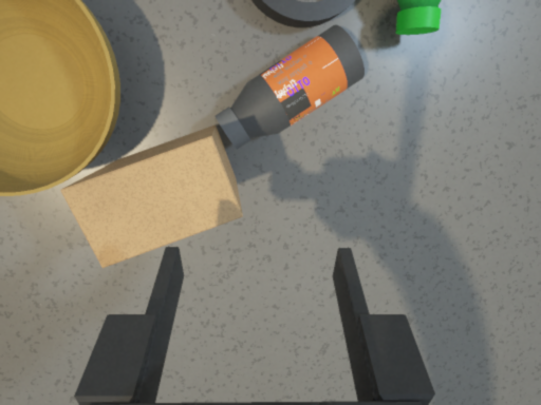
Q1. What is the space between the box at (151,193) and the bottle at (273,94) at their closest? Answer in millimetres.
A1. 4 millimetres.

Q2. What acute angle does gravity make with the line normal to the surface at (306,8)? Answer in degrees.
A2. 0°.

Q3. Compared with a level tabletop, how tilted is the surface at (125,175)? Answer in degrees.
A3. 1°.

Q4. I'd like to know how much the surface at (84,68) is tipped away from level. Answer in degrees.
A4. 31°.

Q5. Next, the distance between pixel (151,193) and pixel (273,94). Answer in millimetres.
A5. 112 millimetres.

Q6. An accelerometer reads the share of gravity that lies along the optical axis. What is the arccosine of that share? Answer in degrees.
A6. 17°.

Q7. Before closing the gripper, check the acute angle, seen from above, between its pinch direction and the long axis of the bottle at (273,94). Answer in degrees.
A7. 33°.

